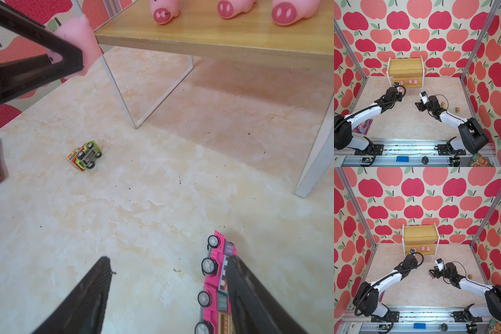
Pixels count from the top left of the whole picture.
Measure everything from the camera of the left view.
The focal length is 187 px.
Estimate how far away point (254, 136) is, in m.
0.291
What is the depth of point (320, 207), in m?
0.214
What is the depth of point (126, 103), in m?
0.431
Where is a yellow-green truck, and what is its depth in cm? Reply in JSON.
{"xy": [85, 155], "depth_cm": 32.7}
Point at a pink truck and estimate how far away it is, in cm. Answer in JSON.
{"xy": [215, 278], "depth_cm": 17.7}
